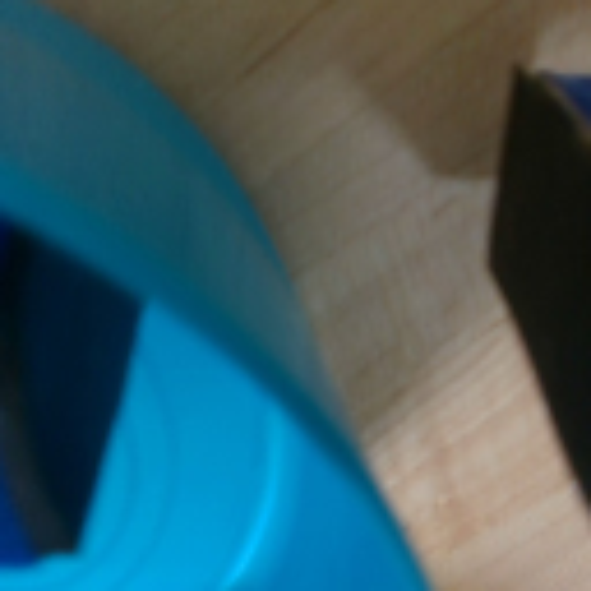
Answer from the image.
| d(the surface at column 542, row 496, the surface at column 524, row 528) | 7 millimetres |
| sensor-to-surface at column 542, row 496 distance | 121 millimetres |
| the surface at column 477, row 570 / the surface at column 510, row 505 distance | 15 millimetres |
| measured depth of the surface at column 514, row 514 | 122 millimetres |
| the surface at column 524, row 528 depth (from camera) | 124 millimetres |
| depth reading for the surface at column 510, row 505 | 121 millimetres |
| the surface at column 464, row 487 depth | 118 millimetres |
| distance from camera to the surface at column 491, row 394 | 109 millimetres |
